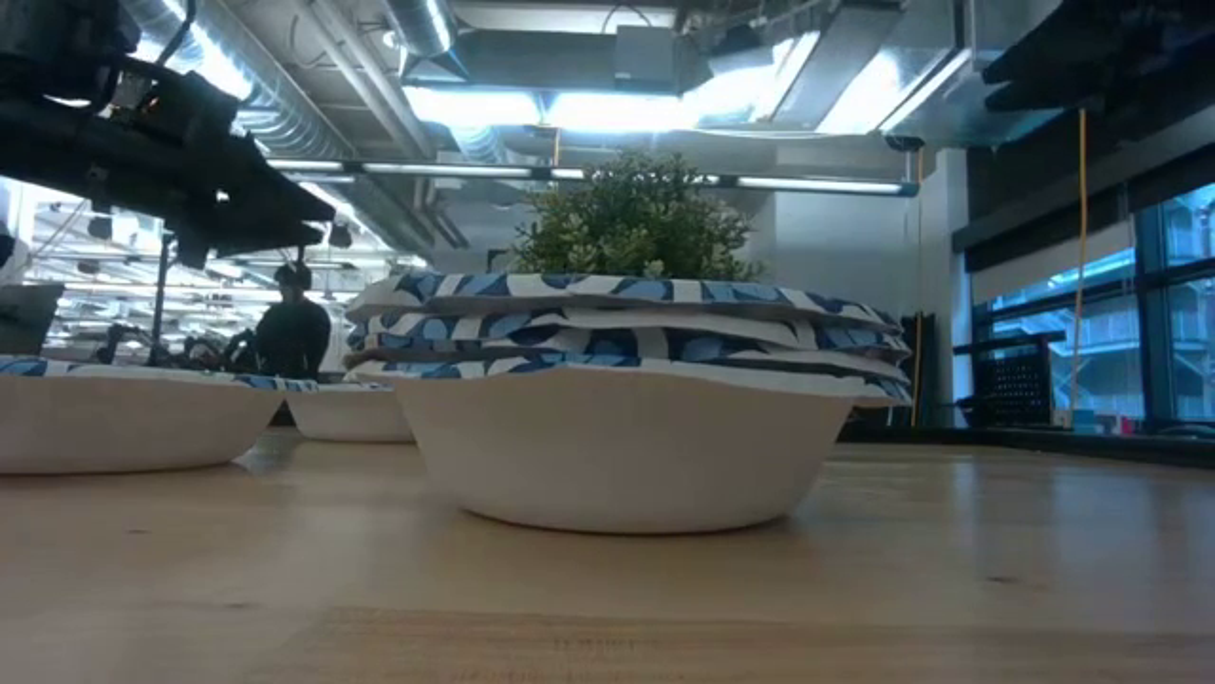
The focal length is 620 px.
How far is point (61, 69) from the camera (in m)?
0.397
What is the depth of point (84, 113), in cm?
40.9
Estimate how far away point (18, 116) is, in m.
0.385
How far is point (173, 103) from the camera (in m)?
0.442
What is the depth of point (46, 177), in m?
0.404
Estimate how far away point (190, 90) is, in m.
0.451
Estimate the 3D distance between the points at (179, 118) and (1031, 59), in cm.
59.9
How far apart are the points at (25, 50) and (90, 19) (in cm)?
4.2
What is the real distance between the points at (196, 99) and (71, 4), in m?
0.112
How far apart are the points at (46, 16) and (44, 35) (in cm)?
1.3
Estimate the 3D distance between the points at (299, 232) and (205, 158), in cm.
13.2
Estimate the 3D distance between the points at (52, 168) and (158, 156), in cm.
5.9
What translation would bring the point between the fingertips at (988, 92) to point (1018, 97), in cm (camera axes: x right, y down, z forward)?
2.6, 0.3, 0.4
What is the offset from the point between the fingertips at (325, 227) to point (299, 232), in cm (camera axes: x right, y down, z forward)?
-2.5, 0.3, 0.7
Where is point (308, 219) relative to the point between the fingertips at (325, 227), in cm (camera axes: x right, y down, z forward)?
0.1, 0.0, -3.0
